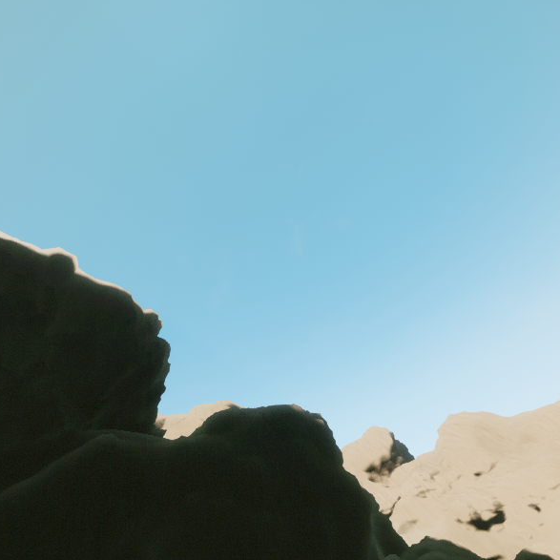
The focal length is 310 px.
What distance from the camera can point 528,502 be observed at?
155 feet

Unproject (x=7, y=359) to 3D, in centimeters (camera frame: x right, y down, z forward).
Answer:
(-1995, 578, 2231)

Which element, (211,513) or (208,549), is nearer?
(208,549)

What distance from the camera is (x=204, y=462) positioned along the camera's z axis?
19.4 meters

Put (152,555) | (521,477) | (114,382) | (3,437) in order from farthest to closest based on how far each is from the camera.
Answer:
(521,477), (114,382), (3,437), (152,555)

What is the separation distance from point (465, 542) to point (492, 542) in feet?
12.6

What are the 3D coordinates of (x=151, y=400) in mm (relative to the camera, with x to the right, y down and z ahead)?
(-13051, 12149, 31140)

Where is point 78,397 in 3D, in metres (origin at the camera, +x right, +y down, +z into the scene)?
(-17.33, 10.08, 26.41)

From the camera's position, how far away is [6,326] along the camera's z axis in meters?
22.1

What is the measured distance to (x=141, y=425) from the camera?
29.3 metres

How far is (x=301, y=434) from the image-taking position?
21.5 meters

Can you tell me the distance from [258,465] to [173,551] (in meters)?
5.37

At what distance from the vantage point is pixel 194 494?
1656 cm

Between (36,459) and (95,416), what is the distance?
22.6 feet

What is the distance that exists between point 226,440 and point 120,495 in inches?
272

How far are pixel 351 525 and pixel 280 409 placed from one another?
28.9ft

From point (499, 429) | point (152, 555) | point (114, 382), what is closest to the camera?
point (152, 555)

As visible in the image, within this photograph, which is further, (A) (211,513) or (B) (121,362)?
(B) (121,362)

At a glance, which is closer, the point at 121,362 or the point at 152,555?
the point at 152,555

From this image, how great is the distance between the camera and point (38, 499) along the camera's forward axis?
1619 cm

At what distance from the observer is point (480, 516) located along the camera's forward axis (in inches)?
1980

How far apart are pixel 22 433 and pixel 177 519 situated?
13076 millimetres

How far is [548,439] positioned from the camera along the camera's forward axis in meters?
52.6
